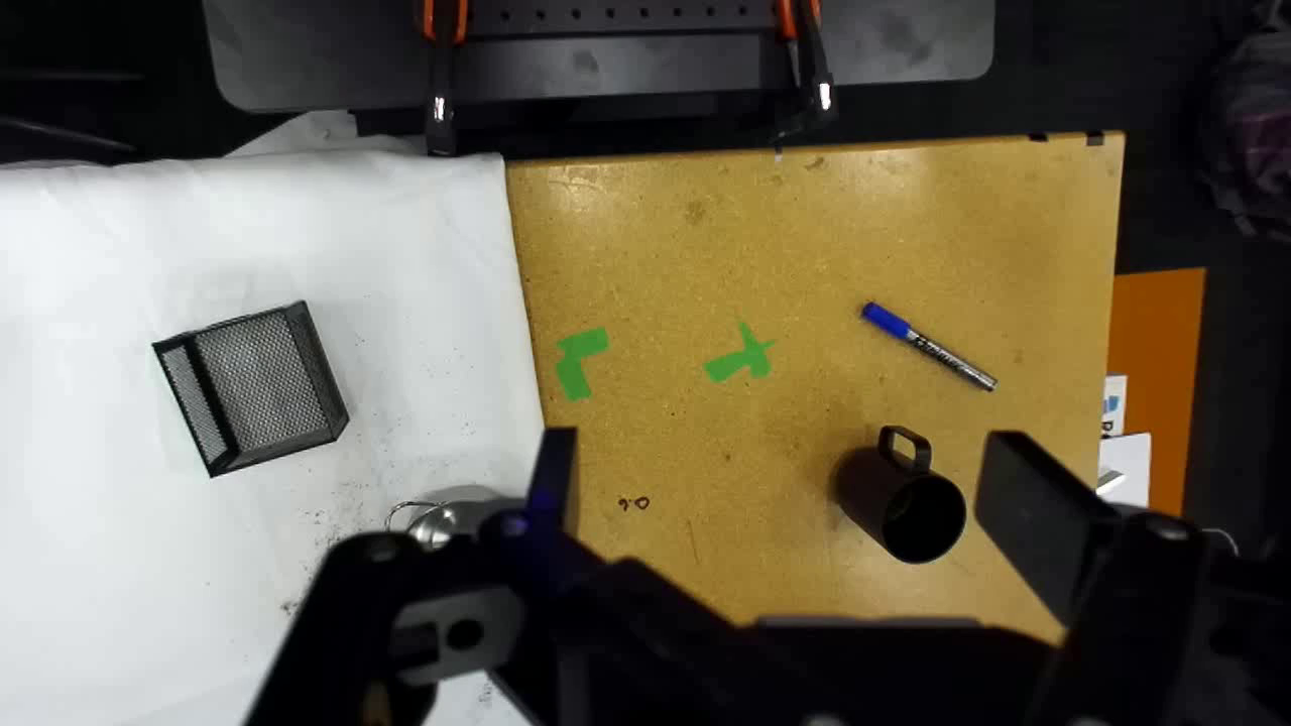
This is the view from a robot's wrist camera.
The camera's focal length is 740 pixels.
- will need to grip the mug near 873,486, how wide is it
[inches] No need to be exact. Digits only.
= 3
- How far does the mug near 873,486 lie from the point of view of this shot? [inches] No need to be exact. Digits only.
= 26
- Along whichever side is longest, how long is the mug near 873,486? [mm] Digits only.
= 118
